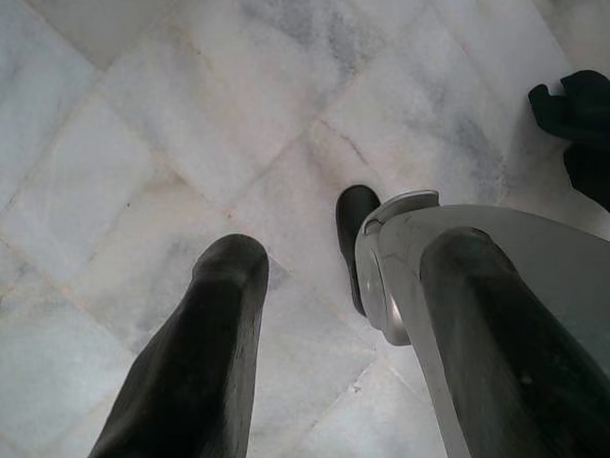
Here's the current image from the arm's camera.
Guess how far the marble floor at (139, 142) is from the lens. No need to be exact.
0.58 m

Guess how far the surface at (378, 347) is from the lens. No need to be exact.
0.59 m

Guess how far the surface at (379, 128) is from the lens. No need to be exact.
0.57 m

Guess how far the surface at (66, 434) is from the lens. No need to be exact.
0.59 m

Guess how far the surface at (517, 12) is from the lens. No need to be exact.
0.56 m

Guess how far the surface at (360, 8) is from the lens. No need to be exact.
0.56 m

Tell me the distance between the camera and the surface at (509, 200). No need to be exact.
0.57 m

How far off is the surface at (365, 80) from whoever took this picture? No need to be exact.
0.57 m

